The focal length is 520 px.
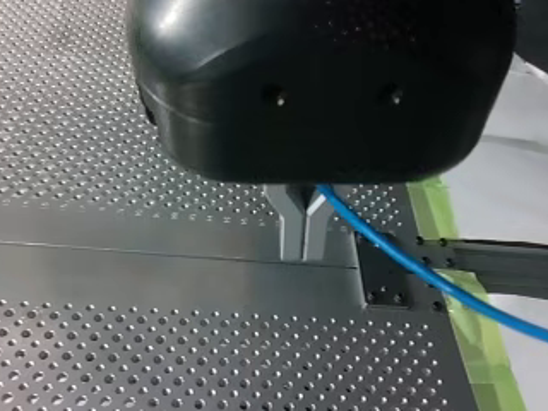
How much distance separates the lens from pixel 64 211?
0.566 metres

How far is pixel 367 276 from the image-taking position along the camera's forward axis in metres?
0.573

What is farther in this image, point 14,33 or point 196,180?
point 14,33

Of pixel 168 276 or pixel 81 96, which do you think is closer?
pixel 168 276

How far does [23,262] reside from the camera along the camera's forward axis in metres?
0.515

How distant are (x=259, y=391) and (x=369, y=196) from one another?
0.297m

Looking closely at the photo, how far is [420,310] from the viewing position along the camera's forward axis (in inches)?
22.08

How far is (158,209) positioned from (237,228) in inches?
3.64

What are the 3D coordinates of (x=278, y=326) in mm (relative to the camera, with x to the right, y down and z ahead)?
(4, 121, 518)

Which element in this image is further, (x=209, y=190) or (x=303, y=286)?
(x=209, y=190)

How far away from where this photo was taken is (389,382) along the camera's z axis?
1.641 feet

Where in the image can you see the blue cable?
(427, 278)

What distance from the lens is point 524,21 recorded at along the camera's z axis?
1008mm

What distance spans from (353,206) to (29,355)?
1.284ft

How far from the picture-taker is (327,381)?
0.489 meters

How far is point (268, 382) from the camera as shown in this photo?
47.9 centimetres

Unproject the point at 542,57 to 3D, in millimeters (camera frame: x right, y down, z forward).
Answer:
(503, -278, 999)

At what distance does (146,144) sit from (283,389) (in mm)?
350
